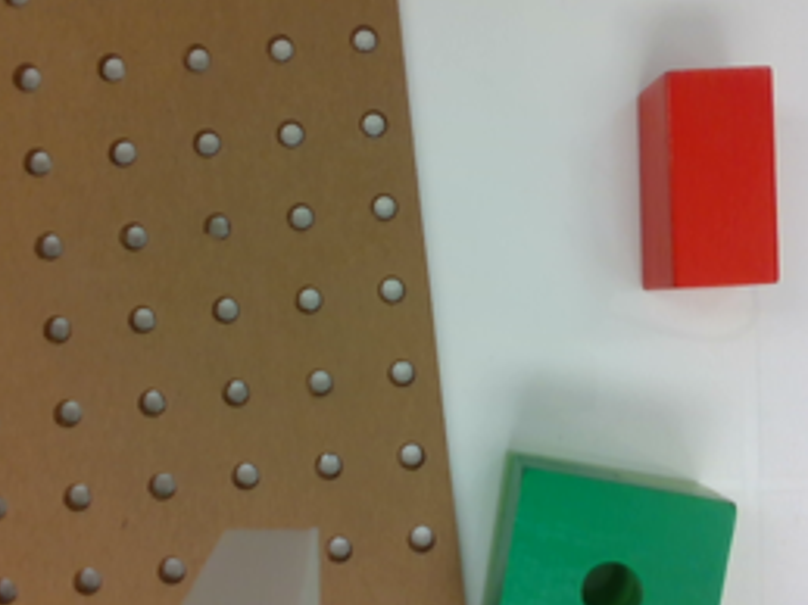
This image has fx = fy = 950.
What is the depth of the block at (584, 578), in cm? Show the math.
Physical span: about 6.0 cm
Endpoints: (492, 564), (720, 600)
Apparent span = sqrt((720 - 492)^2 + (600 - 564)^2) = 231 px
Distance from the camera = focal length * physical span / apparent span = 950 * 6.0 / 231 = 24.7 cm
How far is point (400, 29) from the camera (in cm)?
28.1
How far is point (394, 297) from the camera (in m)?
0.284
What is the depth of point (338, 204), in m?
0.281
